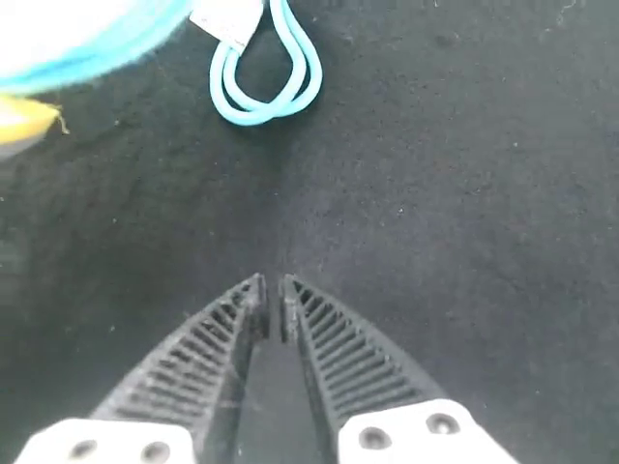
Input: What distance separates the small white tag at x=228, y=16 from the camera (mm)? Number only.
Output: 224
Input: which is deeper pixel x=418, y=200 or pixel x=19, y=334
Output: pixel x=418, y=200
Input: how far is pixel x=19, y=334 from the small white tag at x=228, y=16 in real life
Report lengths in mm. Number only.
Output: 174
